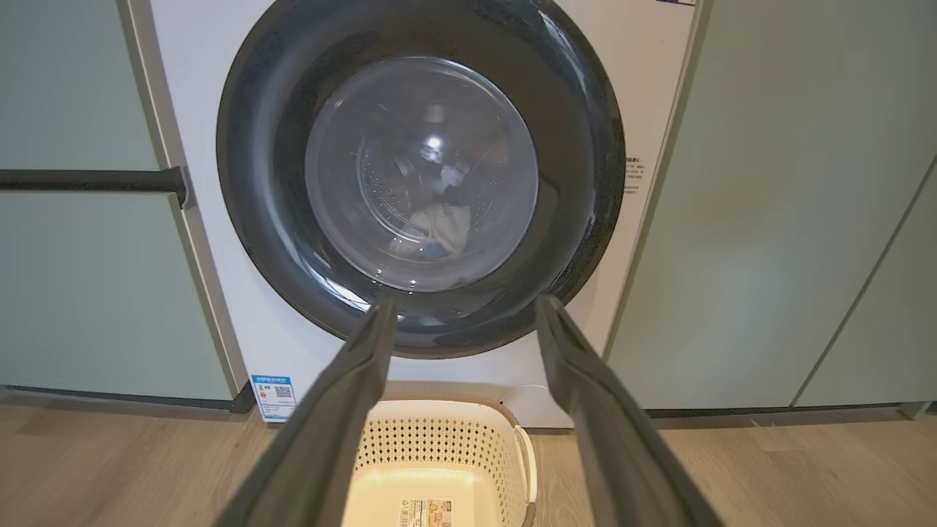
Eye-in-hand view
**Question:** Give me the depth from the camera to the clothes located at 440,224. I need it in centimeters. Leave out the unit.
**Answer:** 49.8

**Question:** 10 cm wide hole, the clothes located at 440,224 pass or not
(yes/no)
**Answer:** yes

